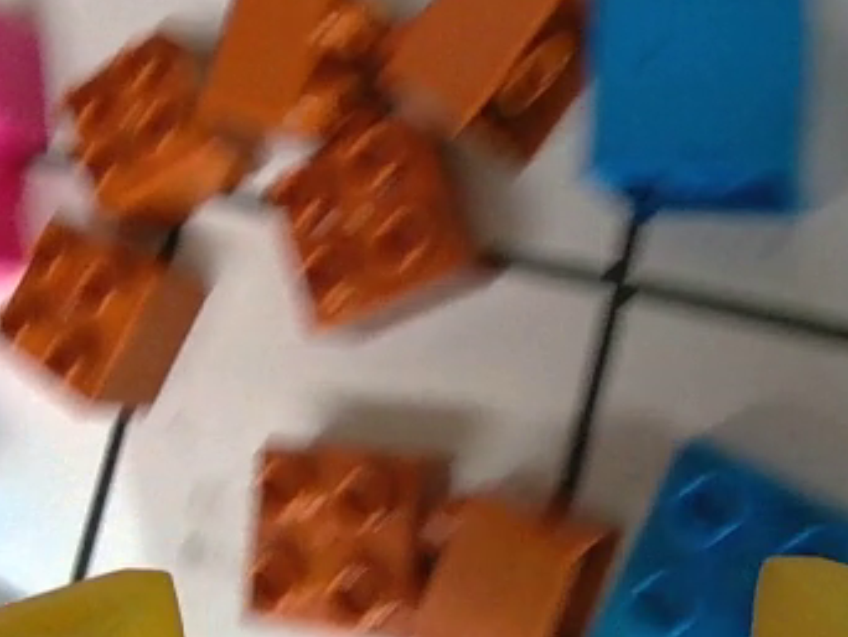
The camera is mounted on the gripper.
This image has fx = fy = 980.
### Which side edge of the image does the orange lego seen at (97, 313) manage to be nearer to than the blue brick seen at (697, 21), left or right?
left

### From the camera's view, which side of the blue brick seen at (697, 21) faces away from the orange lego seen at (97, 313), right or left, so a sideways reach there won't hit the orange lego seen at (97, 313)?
right

